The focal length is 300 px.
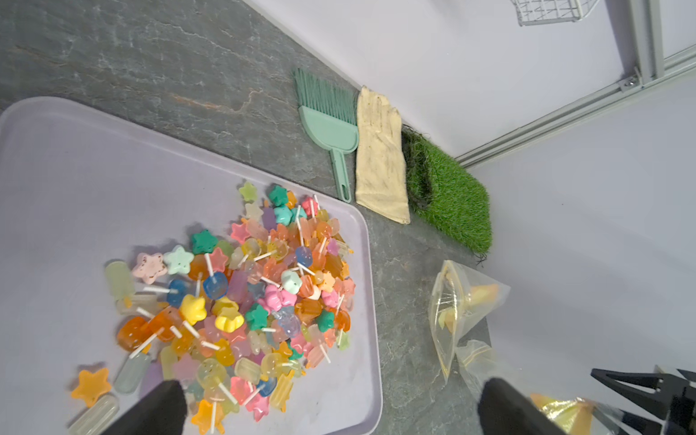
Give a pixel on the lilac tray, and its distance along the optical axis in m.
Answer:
(30, 222), 0.191 m

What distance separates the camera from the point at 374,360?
388 millimetres

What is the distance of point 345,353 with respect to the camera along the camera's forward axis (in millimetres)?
364

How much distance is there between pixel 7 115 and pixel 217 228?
6.38 inches

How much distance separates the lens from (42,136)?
0.685ft

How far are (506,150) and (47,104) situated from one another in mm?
867

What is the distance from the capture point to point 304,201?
0.375 m

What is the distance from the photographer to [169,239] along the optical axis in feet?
0.831

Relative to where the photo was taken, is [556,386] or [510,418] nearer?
[510,418]

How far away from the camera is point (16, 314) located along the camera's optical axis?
0.174 meters

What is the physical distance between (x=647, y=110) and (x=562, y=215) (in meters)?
0.238

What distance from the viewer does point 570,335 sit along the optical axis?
0.641 metres

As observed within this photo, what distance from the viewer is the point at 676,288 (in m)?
0.572

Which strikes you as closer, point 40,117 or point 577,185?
point 40,117

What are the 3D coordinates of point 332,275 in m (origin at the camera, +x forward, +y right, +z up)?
(0.354, -0.020, -0.065)

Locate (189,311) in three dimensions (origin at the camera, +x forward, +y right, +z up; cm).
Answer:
(23.2, -12.8, -7.1)

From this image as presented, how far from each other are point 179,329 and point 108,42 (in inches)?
9.98
